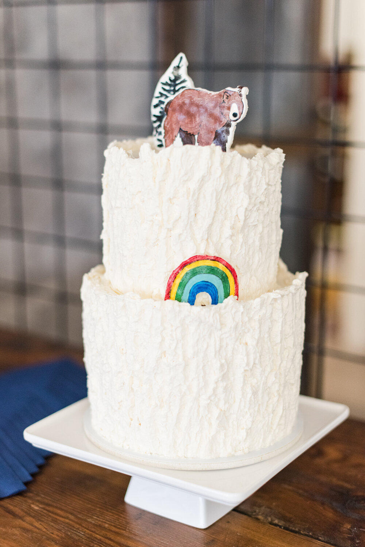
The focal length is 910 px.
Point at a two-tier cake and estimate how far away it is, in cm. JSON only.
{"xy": [193, 301], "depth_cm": 80.3}
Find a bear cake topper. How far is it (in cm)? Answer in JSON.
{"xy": [194, 110], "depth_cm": 81.2}
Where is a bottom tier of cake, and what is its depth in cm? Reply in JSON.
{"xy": [193, 370], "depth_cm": 79.2}
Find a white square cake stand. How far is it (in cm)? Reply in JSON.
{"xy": [175, 483], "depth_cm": 78.6}
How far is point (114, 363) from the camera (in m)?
0.822
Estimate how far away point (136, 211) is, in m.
0.803
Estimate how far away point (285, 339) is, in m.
0.831
